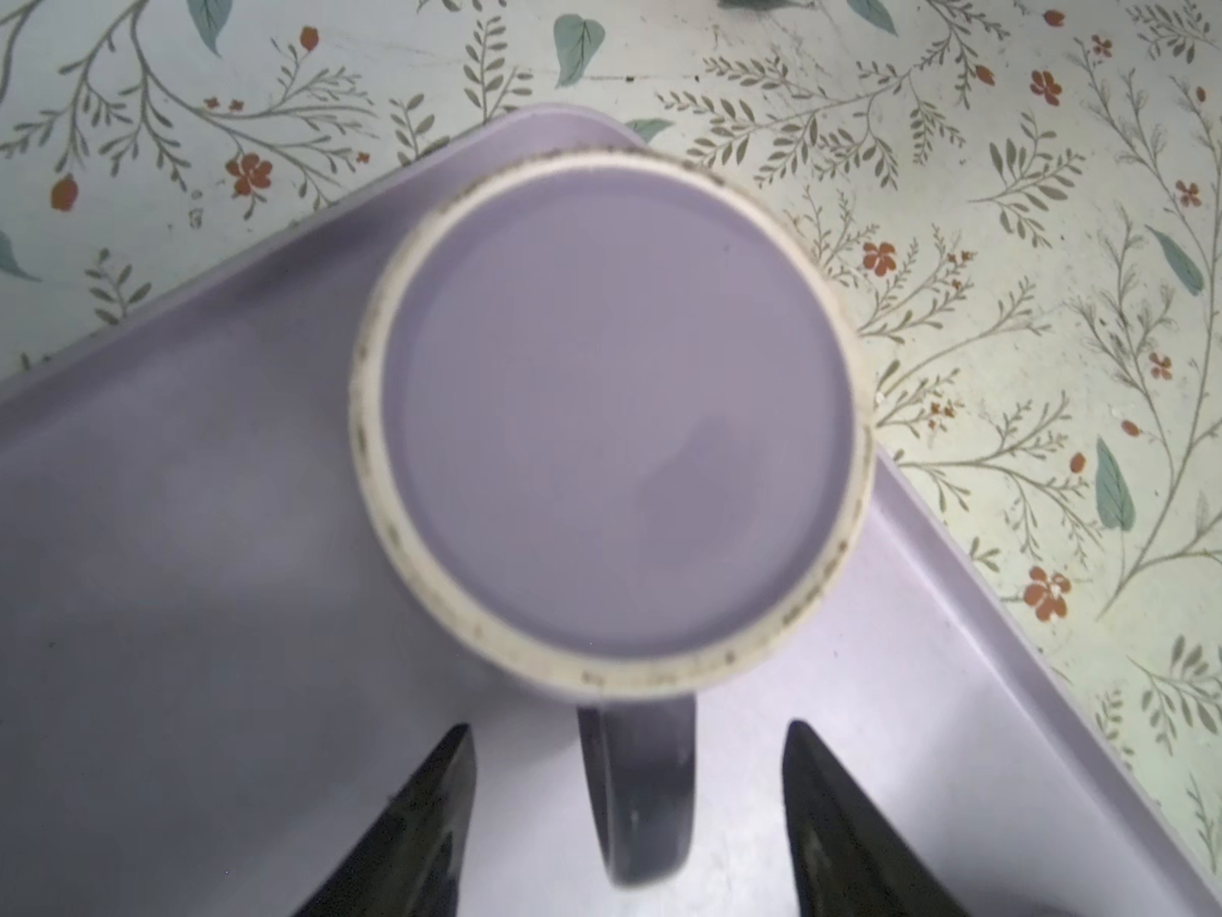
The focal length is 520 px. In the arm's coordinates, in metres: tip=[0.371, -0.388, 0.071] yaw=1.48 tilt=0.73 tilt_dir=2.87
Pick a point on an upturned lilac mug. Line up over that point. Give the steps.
Upturned lilac mug: pixel (609, 421)
Spot straight below the gripper: (624, 756)
Error right in the picture ≈ -0.007 m
Error up in the picture ≈ 0.049 m
Picture right, in the arm's axes = (cos(yaw), sin(yaw)) = (cos(1.48), sin(1.48)) = (0.091, 0.996)
Picture up, in the arm's axes = (-sin(yaw), cos(yaw)) = (-0.996, 0.091)
Move = error right * picture right + error up * picture up = -0.007 * (0.091, 0.996) + 0.049 * (-0.996, 0.091) = (-0.049, -0.003) m
New position = tip + move = (0.371, -0.388) + (-0.049, -0.003) = (0.322, -0.391) m
Length of the move = sqrt((-0.049)^2 + (-0.003)^2) = 0.049 m
Lined up already (within 0.02 m)? 0.049 >= 0.02, so no
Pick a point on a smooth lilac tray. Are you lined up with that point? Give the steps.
Smooth lilac tray: pixel (93, 556)
Spot straight below the gripper: (624, 756)
Error right in the picture ≈ -0.127 m
Error up in the picture ≈ 0.037 m
Picture right, in the arm's axes = (cos(yaw), sin(yaw)) = (cos(1.48), sin(1.48)) = (0.091, 0.996)
Picture up, in the arm's axes = (-sin(yaw), cos(yaw)) = (-0.996, 0.091)
Move = error right * picture right + error up * picture up = -0.127 * (0.091, 0.996) + 0.037 * (-0.996, 0.091) = (-0.048, -0.123) m
New position = tip + move = (0.371, -0.388) + (-0.048, -0.123) = (0.323, -0.511) m
Length of the move = sqrt((-0.048)^2 + (-0.123)^2) = 0.132 m
Lined up (within 0.02 m)? 0.132 >= 0.02, so no
